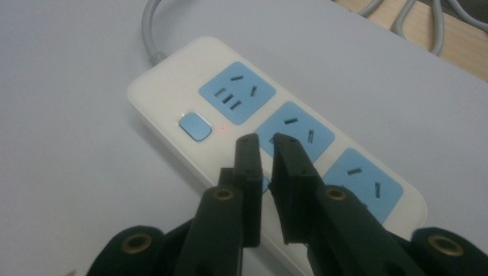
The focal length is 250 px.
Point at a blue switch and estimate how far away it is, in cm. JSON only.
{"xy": [193, 125], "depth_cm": 13.7}
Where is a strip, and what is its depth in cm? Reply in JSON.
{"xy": [173, 91], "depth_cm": 14.7}
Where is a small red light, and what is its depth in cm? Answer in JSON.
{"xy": [222, 128], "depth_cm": 13.7}
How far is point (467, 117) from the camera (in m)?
0.182
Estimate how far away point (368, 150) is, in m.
0.168
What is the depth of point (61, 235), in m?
0.138
